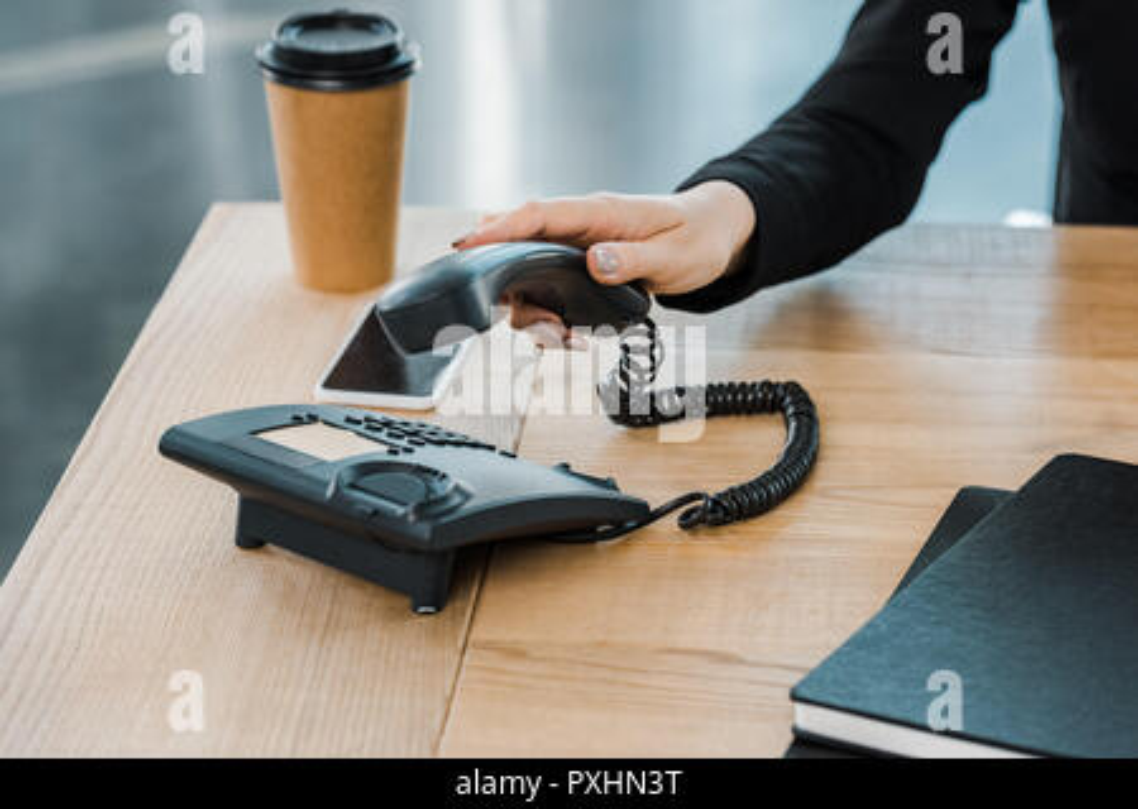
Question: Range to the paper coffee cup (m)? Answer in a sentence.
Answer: That's 1.26 m.

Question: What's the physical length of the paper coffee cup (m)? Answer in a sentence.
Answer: It comes to about 0.15 m.

